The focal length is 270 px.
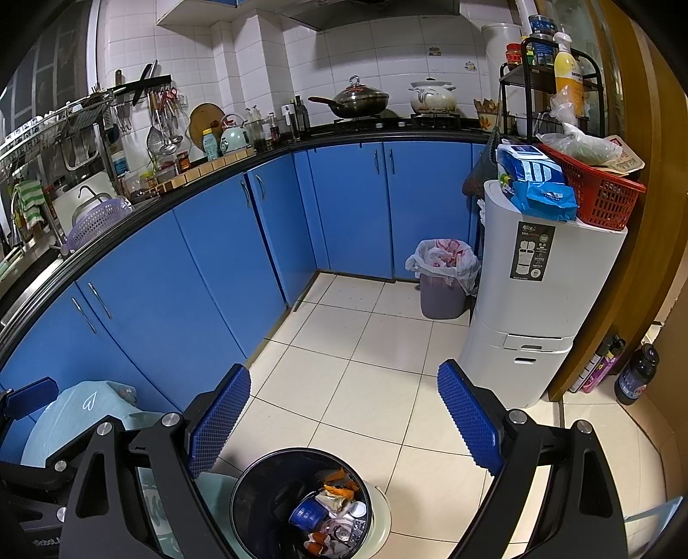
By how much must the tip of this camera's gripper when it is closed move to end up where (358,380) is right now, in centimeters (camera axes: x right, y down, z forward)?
(5.7, 29.7, 83.7)

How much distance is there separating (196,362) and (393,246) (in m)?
1.009

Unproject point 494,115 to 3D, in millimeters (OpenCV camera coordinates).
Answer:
(653, -769, 814)

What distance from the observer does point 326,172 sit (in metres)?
1.146

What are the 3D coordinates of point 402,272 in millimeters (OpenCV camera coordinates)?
(306, -105, 1345)

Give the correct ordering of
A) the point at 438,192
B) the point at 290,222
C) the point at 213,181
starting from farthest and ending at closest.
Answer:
1. the point at 290,222
2. the point at 438,192
3. the point at 213,181

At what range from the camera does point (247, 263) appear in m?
1.002

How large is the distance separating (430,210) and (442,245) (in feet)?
0.535

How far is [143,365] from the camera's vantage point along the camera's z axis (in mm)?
598

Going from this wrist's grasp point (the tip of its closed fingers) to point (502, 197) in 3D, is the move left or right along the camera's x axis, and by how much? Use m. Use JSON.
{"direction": "right", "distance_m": 0.322}

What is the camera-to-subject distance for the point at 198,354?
80.9 cm

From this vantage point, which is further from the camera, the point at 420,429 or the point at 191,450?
the point at 420,429

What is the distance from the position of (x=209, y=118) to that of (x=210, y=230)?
91.2cm

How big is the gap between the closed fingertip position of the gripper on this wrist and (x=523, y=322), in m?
0.592

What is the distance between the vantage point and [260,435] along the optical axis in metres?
0.816

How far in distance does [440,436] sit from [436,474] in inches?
5.28

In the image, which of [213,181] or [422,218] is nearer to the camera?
[213,181]

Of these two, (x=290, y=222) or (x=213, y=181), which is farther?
(x=290, y=222)

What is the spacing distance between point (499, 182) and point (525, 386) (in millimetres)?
620

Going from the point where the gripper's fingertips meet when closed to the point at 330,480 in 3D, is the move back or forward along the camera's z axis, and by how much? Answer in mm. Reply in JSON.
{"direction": "forward", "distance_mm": 335}

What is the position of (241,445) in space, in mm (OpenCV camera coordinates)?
(-364, 547, 786)

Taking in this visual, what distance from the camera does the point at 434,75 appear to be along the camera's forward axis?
104.6 cm

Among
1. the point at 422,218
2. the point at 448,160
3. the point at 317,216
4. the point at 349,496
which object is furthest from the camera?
the point at 317,216

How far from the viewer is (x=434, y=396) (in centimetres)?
85.8

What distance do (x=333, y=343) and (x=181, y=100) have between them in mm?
1491

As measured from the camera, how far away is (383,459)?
0.704 m

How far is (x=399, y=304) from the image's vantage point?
127.7 centimetres
